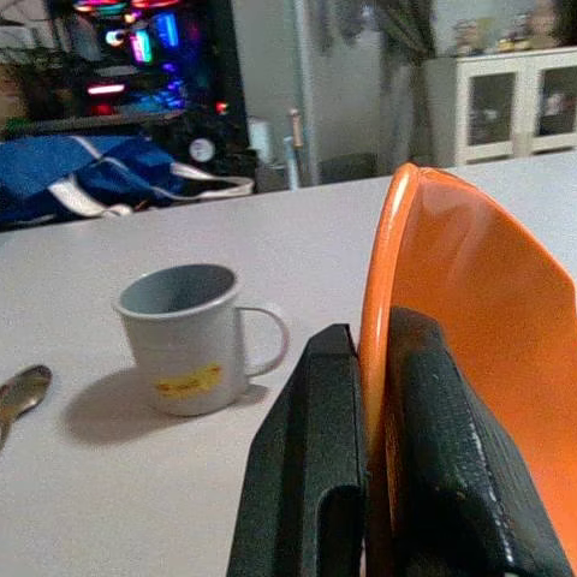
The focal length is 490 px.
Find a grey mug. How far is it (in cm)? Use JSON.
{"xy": [188, 335], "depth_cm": 28.7}
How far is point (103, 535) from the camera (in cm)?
23.5
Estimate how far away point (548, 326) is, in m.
0.183
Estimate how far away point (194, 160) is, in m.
1.056
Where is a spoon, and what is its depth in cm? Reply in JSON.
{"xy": [19, 394], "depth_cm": 33.8}
